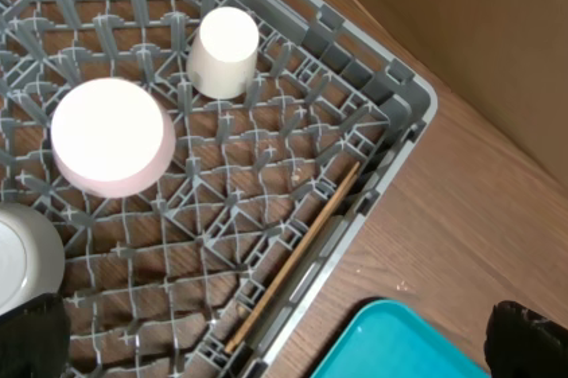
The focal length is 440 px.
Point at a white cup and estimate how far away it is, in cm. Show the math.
Position in the image: (112, 127)
Opposite edges: (113, 78), (113, 197)
Size in the image = 197 - 78 = 119 px
Actual size: about 11.1 cm
Depth = focal length * actual size / size in the image = 440 * 11.1 / 119 = 41.0 cm
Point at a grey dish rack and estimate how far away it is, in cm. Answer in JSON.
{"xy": [70, 2], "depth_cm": 48.0}
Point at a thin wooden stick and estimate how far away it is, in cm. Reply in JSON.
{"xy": [342, 189], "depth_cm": 50.8}
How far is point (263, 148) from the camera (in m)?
0.510
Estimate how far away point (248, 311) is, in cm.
46.5
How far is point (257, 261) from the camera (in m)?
0.478
